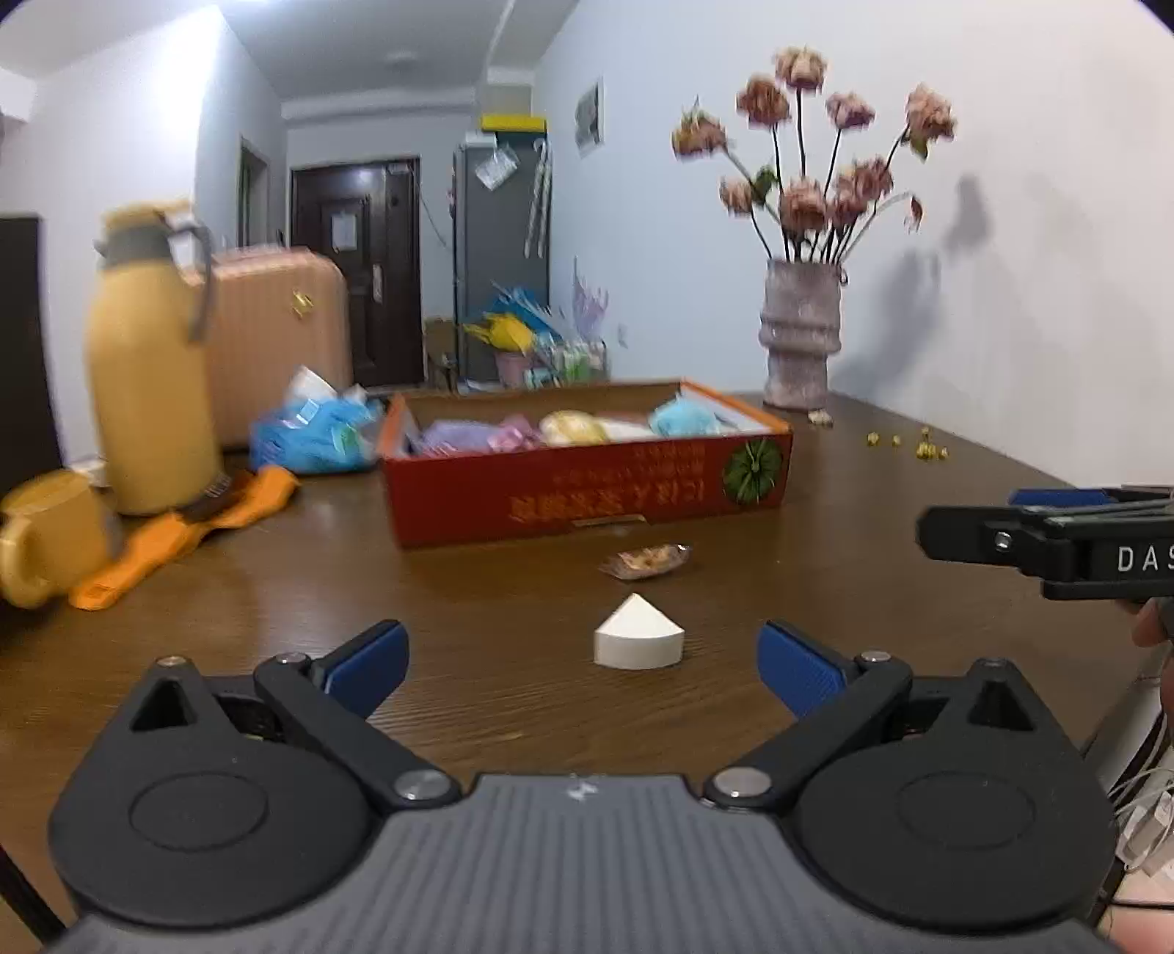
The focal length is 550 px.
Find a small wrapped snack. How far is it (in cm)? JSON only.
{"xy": [646, 561], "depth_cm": 35.3}
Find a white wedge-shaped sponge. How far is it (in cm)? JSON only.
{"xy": [639, 635], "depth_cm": 26.7}
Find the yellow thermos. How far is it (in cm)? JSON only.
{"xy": [151, 359], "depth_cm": 39.2}
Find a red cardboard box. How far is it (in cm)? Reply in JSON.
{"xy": [588, 499], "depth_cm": 40.7}
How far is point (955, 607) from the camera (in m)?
0.306
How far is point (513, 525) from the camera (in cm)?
40.0
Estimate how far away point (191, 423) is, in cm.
45.2
